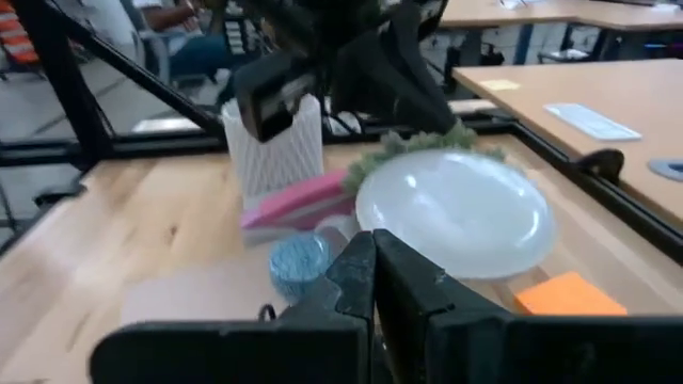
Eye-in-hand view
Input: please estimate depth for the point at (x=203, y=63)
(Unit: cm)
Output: The camera is 203.8 cm from the point at (x=203, y=63).
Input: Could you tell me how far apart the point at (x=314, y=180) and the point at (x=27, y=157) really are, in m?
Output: About 0.520 m.
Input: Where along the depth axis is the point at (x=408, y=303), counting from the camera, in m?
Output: About 0.068 m from the camera.
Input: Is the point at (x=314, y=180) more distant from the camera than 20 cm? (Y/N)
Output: Y
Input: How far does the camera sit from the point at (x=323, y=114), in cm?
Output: Approximately 61.5 cm.
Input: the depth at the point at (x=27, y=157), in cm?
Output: 56.1 cm or so.
